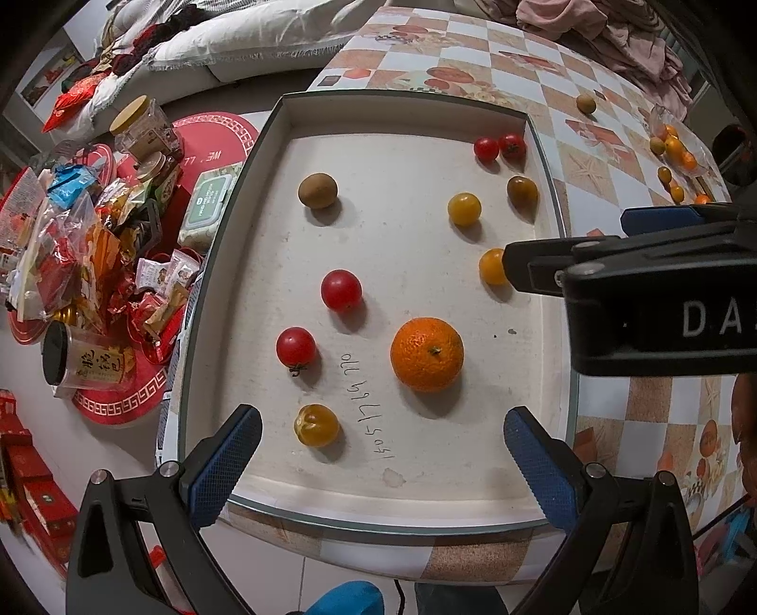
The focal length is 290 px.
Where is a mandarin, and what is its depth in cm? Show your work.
Pixel: (427, 354)
Opposite edges: (427, 317), (427, 393)
Size in the image = 393 - 317 = 76 px
Real size: about 3.7 cm
Depth = focal length * real size / size in the image = 290 * 3.7 / 76 = 14.1 cm
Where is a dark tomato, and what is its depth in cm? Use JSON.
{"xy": [522, 193], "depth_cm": 17.3}
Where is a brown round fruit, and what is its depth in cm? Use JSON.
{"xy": [317, 190], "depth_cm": 16.8}
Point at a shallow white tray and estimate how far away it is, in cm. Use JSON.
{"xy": [402, 114], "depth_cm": 19.9}
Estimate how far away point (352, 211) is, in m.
0.185
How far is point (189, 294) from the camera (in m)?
0.338
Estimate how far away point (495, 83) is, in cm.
22.9
